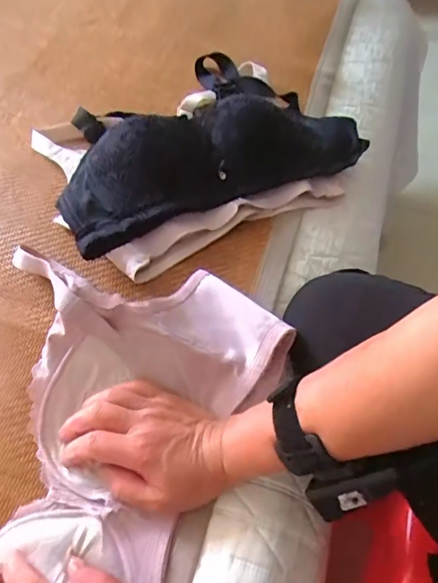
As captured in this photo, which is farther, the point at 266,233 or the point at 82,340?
the point at 266,233

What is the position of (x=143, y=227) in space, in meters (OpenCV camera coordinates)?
(-0.072, -0.062, 0.448)

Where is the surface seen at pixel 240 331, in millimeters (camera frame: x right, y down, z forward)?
(19, 35, 409)

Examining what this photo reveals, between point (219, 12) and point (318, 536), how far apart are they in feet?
2.454

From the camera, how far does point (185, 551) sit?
340mm

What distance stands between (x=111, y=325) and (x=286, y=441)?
17.2 centimetres

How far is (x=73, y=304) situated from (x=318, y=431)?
0.686ft

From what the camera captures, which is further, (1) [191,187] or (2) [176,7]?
(2) [176,7]

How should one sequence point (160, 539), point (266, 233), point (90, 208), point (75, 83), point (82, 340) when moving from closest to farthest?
point (160, 539), point (82, 340), point (90, 208), point (266, 233), point (75, 83)

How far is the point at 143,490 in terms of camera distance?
0.343 meters

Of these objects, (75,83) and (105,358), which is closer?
(105,358)

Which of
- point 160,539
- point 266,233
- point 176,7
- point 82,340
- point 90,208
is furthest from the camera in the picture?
point 176,7

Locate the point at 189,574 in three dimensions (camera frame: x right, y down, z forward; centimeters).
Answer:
(-2.2, 20.4, 33.6)

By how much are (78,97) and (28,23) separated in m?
0.209

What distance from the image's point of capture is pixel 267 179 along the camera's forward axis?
521 mm

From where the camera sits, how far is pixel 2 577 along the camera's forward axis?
30.8cm

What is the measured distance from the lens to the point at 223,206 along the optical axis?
490 millimetres

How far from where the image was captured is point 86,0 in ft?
2.337

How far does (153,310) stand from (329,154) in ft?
0.978

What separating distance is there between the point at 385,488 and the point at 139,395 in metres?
0.195

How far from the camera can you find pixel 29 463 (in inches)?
14.26

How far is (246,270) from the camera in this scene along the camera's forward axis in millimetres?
472

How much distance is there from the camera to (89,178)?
0.467m
